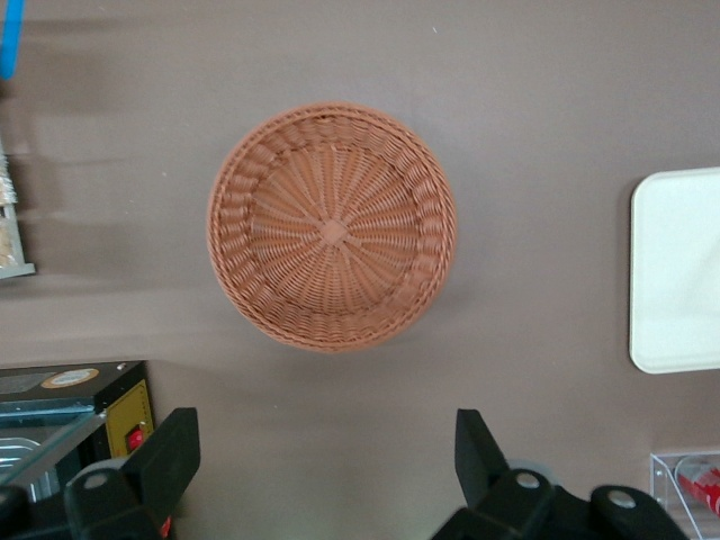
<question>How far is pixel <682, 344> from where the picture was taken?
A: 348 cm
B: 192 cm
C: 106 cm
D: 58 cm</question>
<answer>D</answer>
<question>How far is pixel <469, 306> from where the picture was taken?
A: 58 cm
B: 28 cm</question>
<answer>A</answer>
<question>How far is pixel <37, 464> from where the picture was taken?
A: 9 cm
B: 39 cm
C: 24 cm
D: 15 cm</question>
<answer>B</answer>
